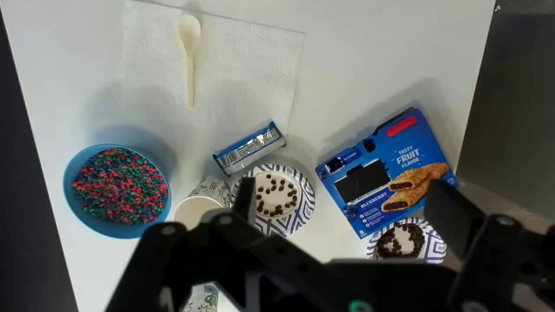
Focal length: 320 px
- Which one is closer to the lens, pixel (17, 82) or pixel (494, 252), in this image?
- Pixel (494, 252)
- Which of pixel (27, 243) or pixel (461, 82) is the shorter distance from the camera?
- Pixel (461, 82)
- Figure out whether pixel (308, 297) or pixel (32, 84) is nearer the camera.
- Pixel (308, 297)
